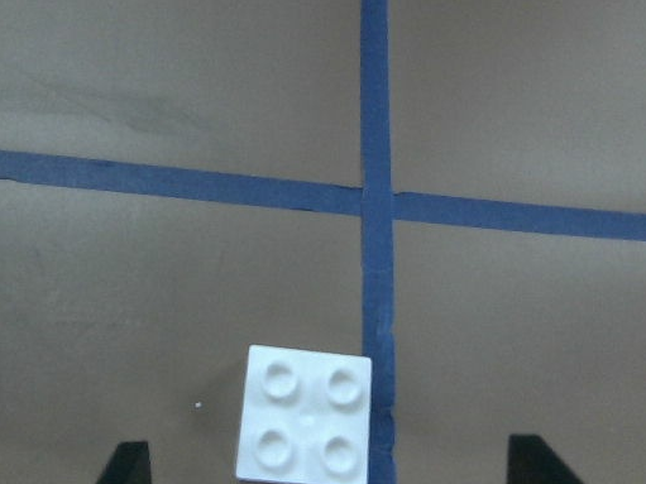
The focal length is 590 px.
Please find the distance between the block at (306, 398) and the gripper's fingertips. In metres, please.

0.023m

